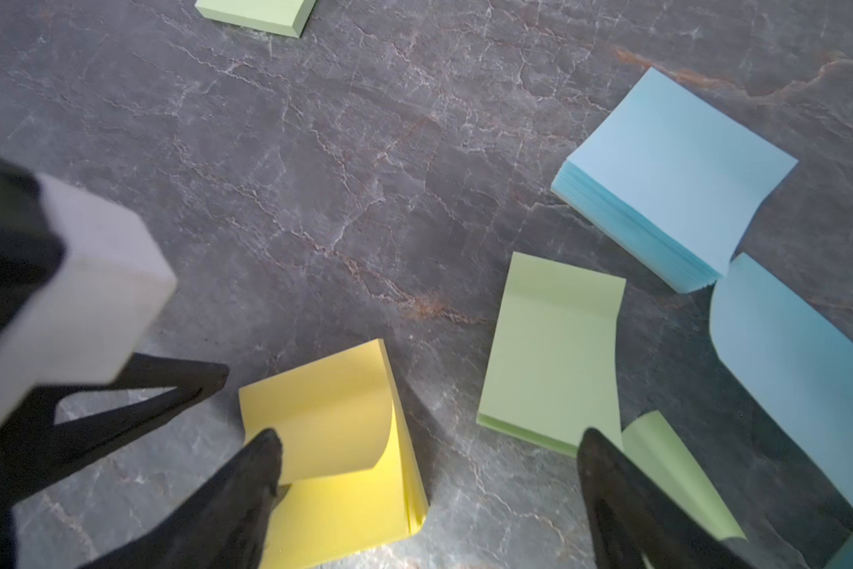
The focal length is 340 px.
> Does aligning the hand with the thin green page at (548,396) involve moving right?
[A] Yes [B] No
A
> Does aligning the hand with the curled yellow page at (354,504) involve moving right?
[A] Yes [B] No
B
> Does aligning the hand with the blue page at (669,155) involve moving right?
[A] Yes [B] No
A
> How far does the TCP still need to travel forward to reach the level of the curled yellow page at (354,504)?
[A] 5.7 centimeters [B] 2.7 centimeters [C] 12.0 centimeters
B
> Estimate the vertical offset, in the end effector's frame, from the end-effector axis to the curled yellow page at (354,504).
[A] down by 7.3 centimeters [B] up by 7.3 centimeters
A
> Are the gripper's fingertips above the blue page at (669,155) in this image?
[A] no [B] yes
A
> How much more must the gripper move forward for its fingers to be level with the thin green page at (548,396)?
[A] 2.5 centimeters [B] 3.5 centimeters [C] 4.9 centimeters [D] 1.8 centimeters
B
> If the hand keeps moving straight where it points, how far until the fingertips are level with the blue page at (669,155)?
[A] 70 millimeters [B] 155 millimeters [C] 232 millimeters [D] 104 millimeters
D
